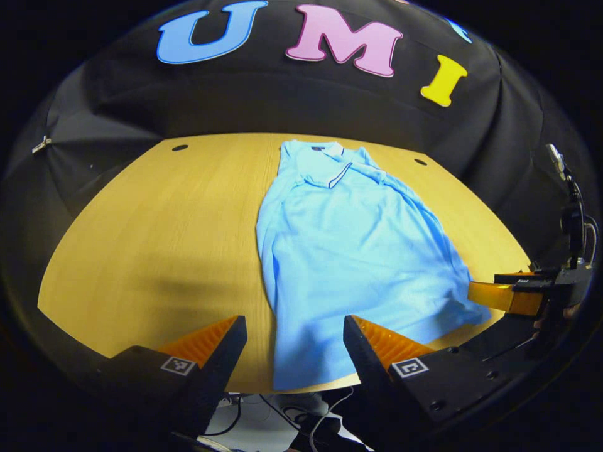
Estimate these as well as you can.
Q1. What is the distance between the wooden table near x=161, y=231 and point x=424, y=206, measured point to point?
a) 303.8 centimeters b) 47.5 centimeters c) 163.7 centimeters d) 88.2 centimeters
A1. b

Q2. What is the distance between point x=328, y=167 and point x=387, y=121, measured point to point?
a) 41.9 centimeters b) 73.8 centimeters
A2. a

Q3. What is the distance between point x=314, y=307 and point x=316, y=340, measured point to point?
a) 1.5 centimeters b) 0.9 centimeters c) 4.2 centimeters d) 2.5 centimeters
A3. c

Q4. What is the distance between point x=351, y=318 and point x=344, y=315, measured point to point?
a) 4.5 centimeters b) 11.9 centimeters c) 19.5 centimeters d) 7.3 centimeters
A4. d

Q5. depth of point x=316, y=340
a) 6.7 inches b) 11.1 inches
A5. a

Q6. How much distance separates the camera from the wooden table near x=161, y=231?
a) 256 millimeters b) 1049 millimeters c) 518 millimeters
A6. a

